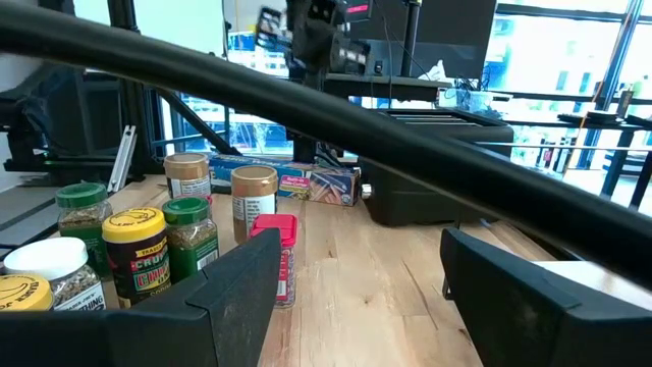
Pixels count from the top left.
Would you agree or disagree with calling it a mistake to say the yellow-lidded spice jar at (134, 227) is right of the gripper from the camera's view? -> agree
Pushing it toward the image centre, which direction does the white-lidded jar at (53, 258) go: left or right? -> right
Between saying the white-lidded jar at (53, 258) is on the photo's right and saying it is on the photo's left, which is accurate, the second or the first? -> the second
